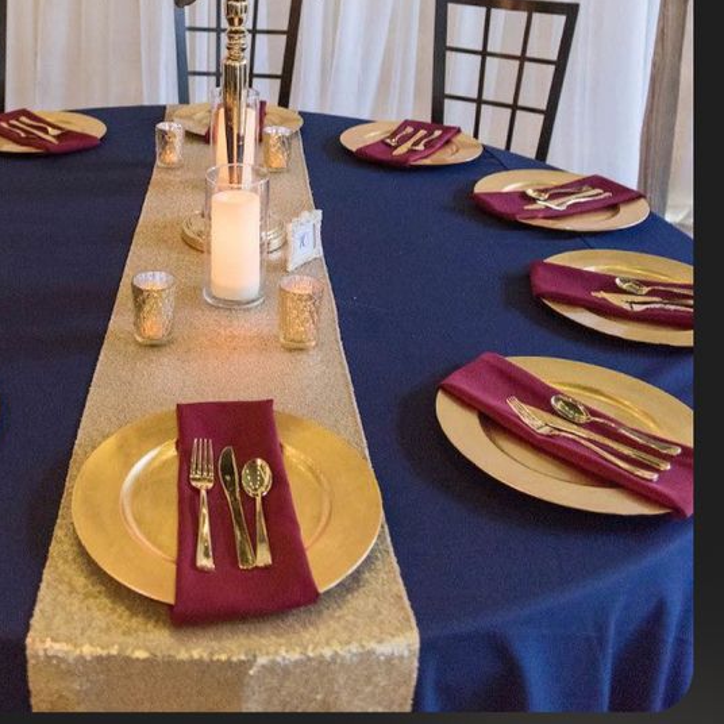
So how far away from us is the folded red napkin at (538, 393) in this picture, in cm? 193.2cm
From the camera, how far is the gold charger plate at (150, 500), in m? 1.741m
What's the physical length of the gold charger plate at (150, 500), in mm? 342mm
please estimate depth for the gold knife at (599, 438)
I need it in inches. 72.7in
